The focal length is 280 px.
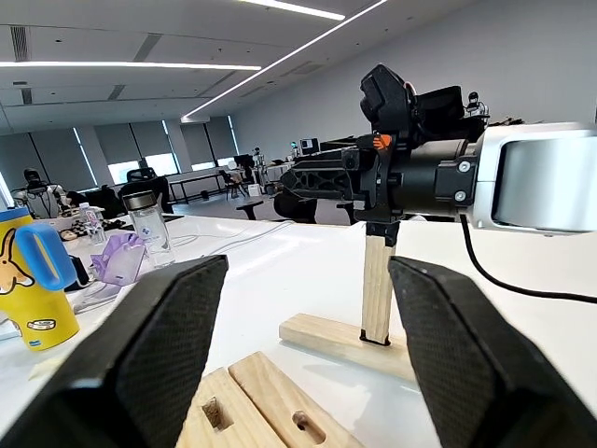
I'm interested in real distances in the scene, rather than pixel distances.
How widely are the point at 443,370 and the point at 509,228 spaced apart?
0.125 metres

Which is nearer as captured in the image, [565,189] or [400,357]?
[565,189]

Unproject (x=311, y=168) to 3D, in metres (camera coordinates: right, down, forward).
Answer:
(0.005, -0.059, 0.220)

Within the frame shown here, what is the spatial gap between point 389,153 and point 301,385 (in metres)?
0.212

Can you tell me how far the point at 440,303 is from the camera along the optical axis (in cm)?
6.6

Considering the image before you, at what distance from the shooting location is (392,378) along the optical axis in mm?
250

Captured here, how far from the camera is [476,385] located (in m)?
0.054

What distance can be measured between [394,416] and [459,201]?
0.545 ft

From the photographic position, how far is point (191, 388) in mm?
73

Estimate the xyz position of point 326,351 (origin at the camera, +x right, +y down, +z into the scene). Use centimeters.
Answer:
(2.3, 11.0, 29.0)

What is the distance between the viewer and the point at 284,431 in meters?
0.198

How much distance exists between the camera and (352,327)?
30.1cm

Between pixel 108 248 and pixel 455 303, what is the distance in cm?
74.4

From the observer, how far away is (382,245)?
22.7 cm

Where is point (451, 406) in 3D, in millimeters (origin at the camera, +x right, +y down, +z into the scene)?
(32, 36, 63)

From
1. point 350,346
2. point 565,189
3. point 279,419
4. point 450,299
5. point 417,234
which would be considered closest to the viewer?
point 450,299

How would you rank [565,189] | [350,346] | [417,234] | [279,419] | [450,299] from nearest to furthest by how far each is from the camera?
[450,299] → [565,189] → [279,419] → [350,346] → [417,234]

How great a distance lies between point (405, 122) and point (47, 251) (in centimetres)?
46.7

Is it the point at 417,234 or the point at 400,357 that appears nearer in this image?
the point at 400,357

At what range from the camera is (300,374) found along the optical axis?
27.3cm

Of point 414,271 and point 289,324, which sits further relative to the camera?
point 289,324

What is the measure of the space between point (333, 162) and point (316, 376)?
0.195 meters

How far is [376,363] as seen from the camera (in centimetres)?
26.0
